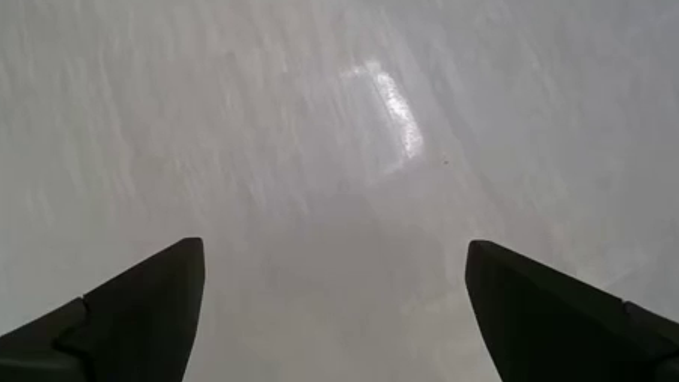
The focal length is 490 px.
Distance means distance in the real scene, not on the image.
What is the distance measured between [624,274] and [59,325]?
9.46 inches

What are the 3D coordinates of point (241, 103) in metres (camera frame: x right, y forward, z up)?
(-0.050, 0.241, 0.044)

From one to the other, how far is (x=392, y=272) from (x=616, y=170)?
0.12 metres

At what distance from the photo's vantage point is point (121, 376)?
2.58 inches

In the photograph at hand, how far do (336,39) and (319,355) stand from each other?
15.4 centimetres

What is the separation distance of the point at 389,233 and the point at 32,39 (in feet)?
0.70

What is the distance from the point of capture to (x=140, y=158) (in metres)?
0.24

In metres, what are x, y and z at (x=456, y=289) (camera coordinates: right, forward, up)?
(0.054, 0.234, -0.046)

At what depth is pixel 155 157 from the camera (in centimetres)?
23.9

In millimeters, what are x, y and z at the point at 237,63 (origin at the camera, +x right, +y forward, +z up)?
(-52, 243, 65)

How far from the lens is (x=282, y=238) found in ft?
0.77

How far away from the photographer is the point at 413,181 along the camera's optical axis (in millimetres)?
238

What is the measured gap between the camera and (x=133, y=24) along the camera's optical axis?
244 mm

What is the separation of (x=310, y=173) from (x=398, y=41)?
0.260ft

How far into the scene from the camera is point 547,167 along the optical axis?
239 millimetres

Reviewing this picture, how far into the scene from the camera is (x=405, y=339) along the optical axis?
23.2 centimetres

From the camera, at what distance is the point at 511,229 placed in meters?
0.24

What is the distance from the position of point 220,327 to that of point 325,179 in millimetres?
87
